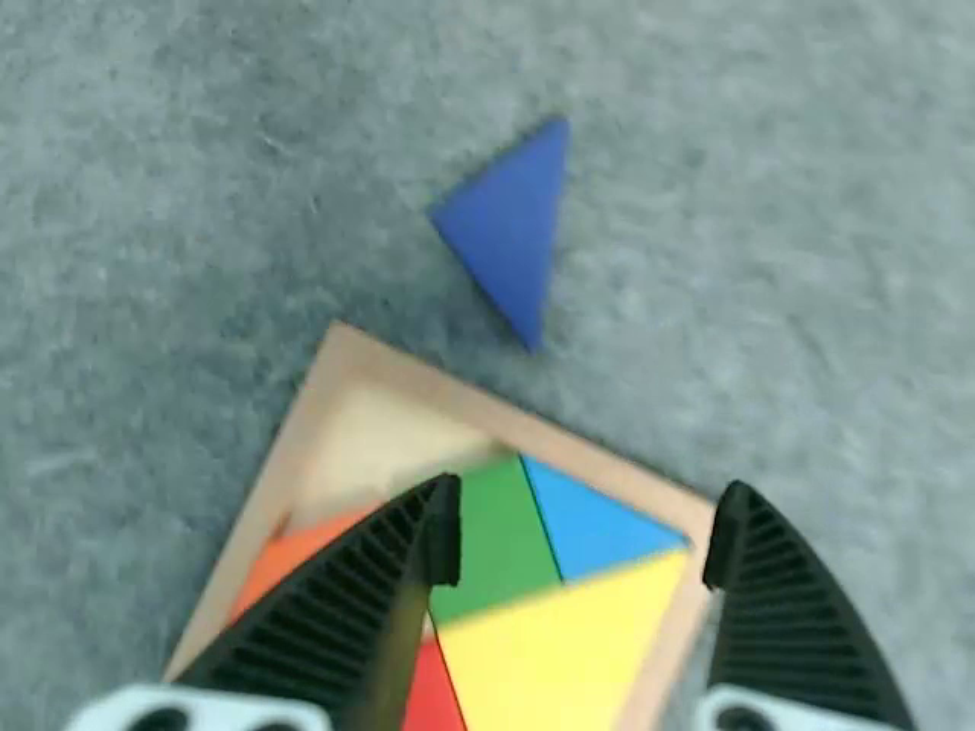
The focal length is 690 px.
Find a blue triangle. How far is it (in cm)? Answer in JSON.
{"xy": [597, 533], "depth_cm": 17.7}
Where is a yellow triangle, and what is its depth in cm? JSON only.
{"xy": [550, 661], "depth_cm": 17.5}
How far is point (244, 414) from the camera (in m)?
0.202
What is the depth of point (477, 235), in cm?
19.1
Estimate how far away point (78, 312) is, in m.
0.211
